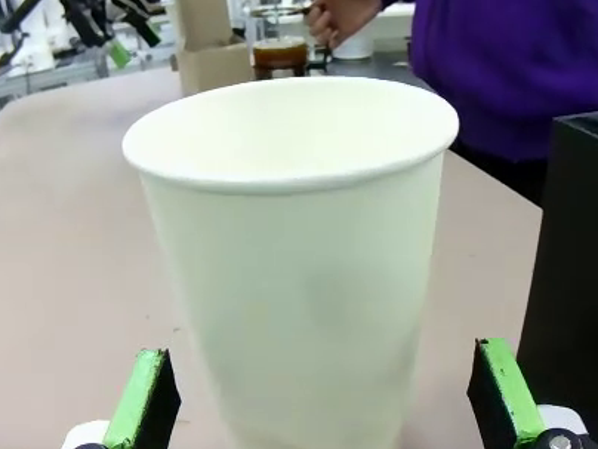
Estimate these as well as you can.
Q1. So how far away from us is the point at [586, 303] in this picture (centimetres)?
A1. Somewhere near 19.8 cm.

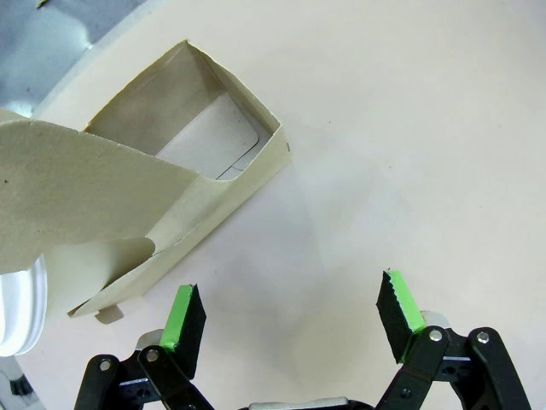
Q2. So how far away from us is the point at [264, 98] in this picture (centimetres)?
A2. Somewhere near 24.8 cm.

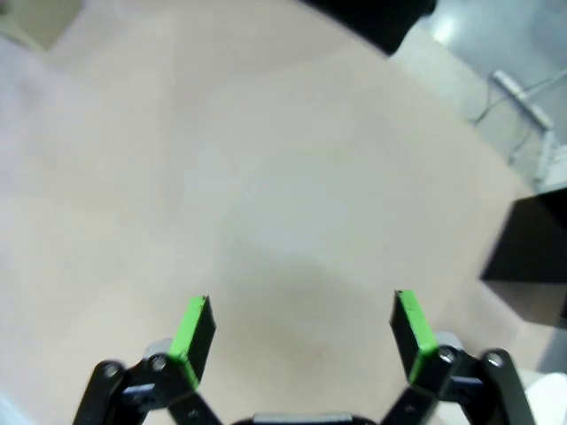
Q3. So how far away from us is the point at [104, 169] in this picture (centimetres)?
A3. Somewhere near 28.6 cm.

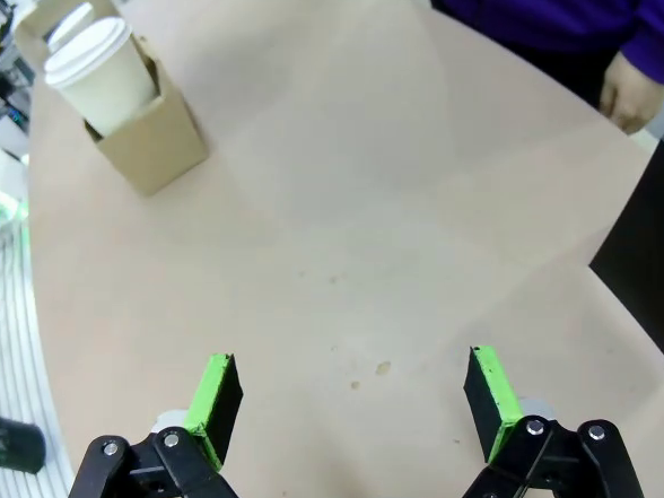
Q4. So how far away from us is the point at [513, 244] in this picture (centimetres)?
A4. Somewhere near 29.4 cm.

